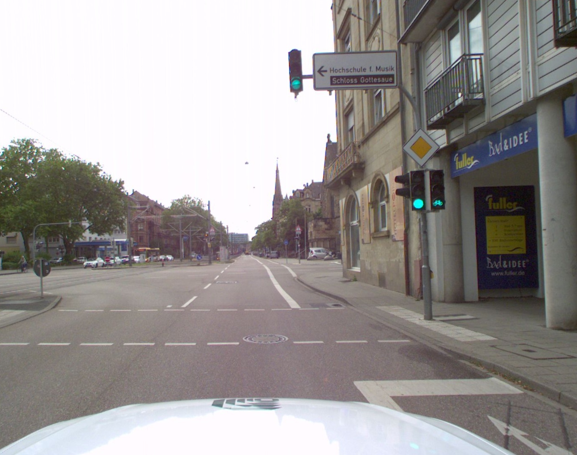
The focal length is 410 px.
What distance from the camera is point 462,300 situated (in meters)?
11.0

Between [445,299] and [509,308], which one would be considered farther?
[445,299]

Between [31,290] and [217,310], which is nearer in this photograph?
[217,310]

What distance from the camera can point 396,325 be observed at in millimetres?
8225

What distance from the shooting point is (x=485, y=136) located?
9635mm

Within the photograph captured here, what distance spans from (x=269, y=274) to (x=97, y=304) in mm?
15437

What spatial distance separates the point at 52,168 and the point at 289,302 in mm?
62784

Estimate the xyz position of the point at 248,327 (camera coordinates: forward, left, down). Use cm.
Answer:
(790, 81, 193)

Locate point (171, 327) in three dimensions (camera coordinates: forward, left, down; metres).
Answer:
(7.87, 2.36, 1.97)

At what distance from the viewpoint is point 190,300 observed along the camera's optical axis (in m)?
12.4

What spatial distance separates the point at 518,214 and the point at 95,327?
1075 cm

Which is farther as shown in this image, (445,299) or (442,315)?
(445,299)

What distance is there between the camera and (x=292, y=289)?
17085 mm

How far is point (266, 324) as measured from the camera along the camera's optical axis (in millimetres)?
8292

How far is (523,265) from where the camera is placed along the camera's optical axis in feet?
37.7

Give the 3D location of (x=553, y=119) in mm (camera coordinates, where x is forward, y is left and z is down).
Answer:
(7586, -4395, -1785)

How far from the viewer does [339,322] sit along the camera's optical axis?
846cm

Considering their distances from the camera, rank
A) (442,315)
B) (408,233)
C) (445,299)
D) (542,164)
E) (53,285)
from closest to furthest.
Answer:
(542,164), (442,315), (445,299), (408,233), (53,285)

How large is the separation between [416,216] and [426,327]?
177 inches

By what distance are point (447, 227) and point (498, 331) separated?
4.24m

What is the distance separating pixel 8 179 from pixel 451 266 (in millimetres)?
76011

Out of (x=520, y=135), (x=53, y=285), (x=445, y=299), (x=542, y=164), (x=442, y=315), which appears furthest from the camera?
(x=53, y=285)

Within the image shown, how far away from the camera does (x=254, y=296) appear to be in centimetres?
1380
